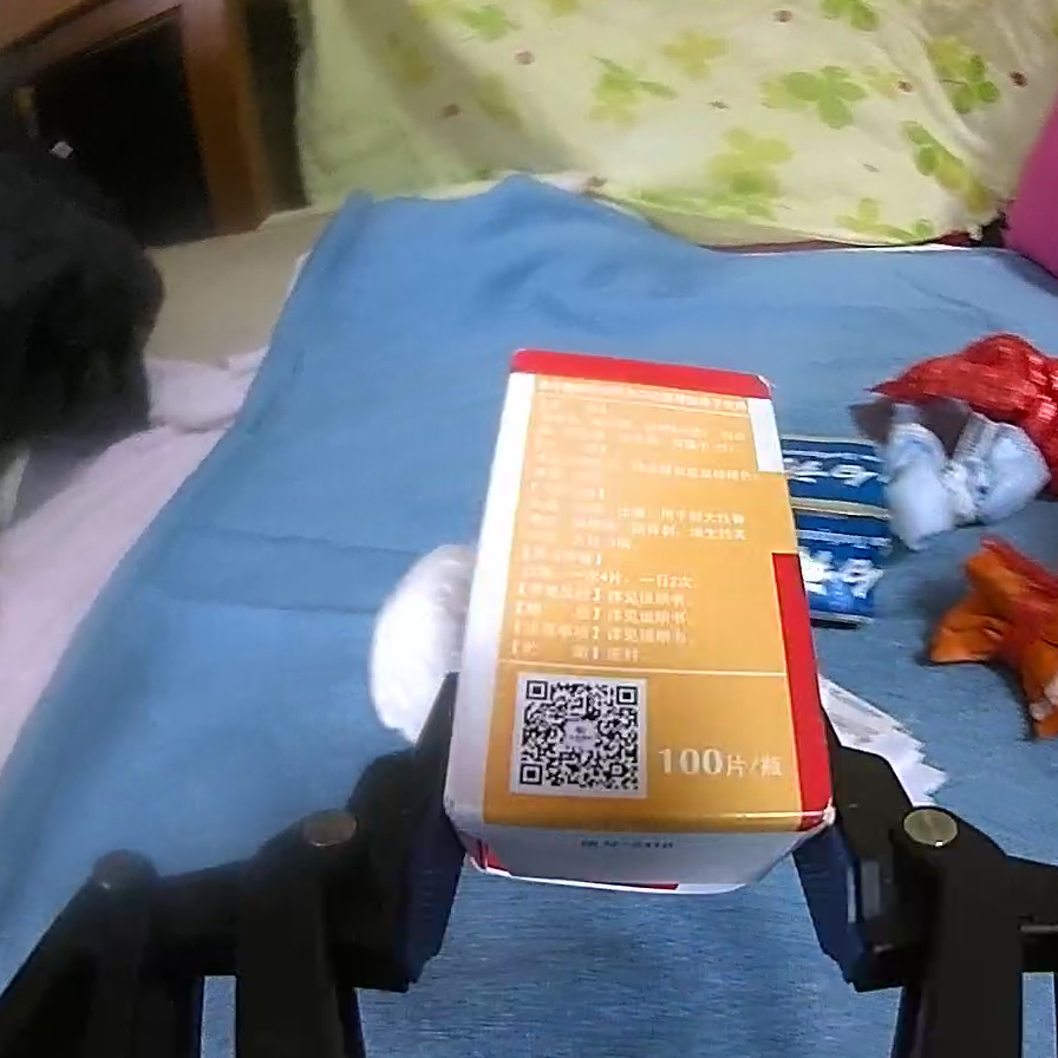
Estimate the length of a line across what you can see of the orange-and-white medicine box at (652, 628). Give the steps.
Physical span: about 4.7 cm
Edge pixels: (469, 606), (813, 648)
Span in the image = sqrt((813 - 469)^2 + (648 - 606)^2) = 347 px
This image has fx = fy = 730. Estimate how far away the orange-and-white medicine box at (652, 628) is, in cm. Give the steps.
Distance = focal length * physical span / span in the image = 730 * 4.7 / 347 = 9.9 cm
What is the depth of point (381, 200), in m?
0.595
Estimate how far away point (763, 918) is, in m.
0.165
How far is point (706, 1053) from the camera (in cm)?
13.6
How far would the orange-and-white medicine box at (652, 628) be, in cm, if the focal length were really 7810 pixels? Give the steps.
Distance = focal length * physical span / span in the image = 7810 * 4.7 / 347 = 105.8 cm
